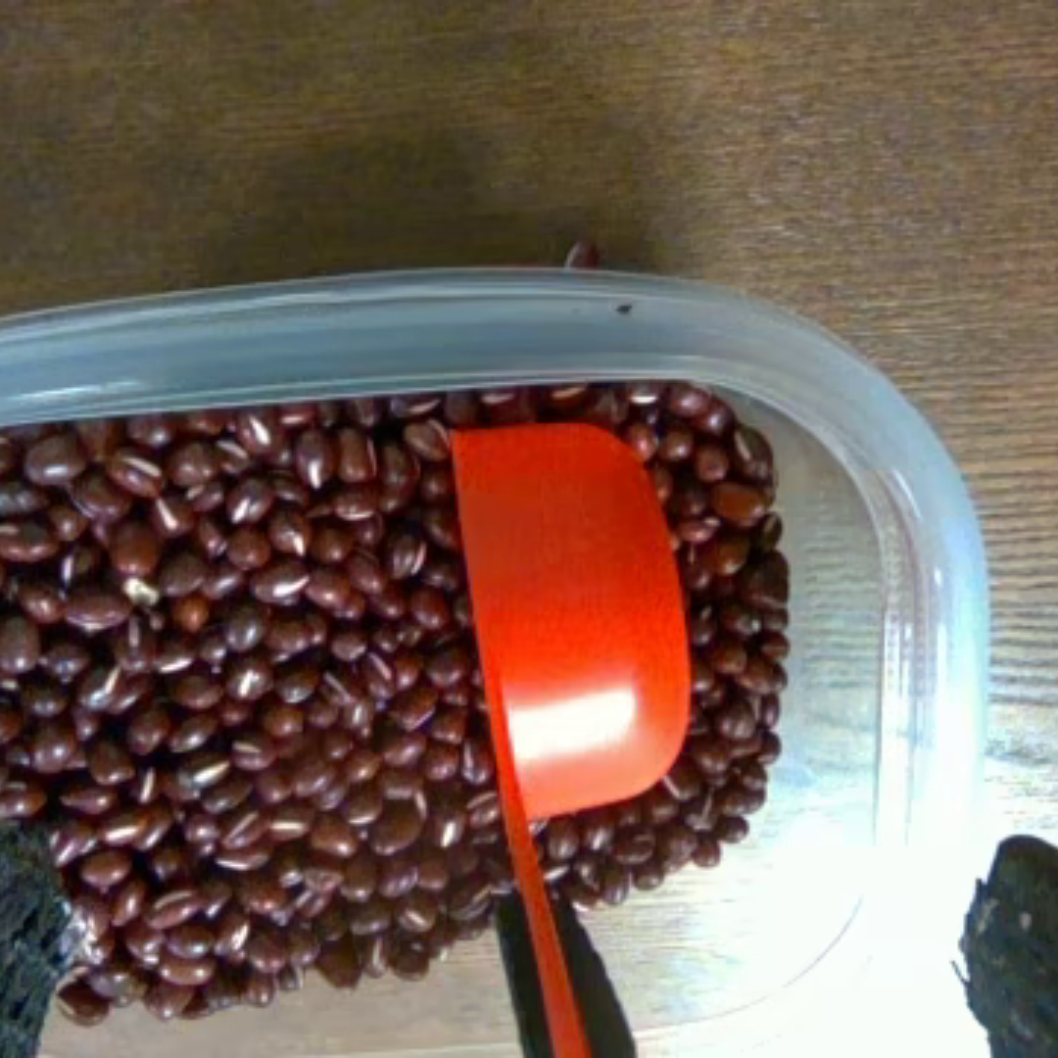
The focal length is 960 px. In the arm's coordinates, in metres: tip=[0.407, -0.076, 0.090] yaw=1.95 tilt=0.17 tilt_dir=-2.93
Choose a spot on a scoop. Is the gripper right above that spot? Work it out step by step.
Scoop: pixel (580, 627)
Where the gripper would land: (522, 724)
Gap right in the picture ~ 0.007 m
Gap up in the picture ~ 0.012 m
Picture right, in the arm's axes = (cos(yaw), sin(yaw)) = (cos(1.95), sin(1.95)) = (-0.370, 0.929)
Picture up, in the arm's axes = (-sin(yaw), cos(yaw)) = (-0.929, -0.370)
Move = gap right * picture right + gap up * picture up = 0.007 * (-0.370, 0.929) + 0.012 * (-0.929, -0.370) = (-0.014, 0.002) m
Goal = tip + move = (0.407, -0.076) + (-0.014, 0.002) = (0.393, -0.074) m
Length of the move = sqrt((-0.014)**2 + 0.002**2) = 0.014 m
Lined up (within 0.02 m)? 0.014 < 0.02, so yes
